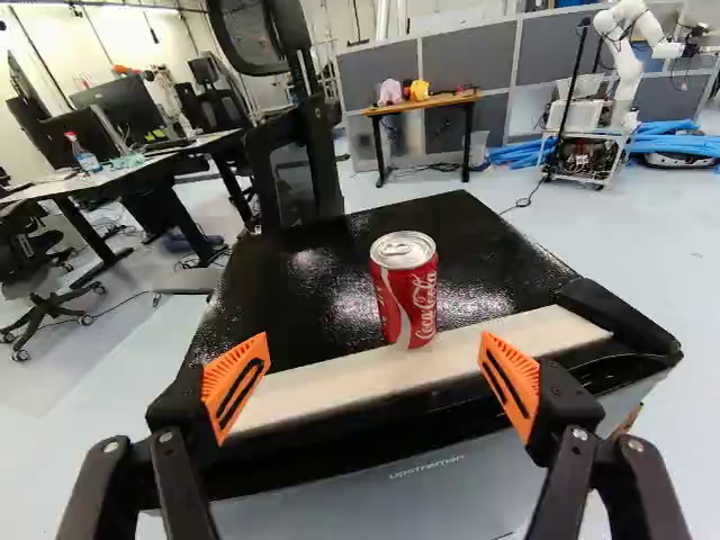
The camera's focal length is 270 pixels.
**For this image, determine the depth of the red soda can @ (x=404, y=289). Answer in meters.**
around 0.217 meters

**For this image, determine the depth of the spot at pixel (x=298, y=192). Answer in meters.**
around 0.699 meters

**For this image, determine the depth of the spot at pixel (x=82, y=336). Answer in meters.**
around 1.645 meters

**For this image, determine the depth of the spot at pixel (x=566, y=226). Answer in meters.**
around 1.806 meters

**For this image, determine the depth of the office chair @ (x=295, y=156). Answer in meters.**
around 0.667 meters

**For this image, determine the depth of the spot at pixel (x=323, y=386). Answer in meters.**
around 0.258 meters

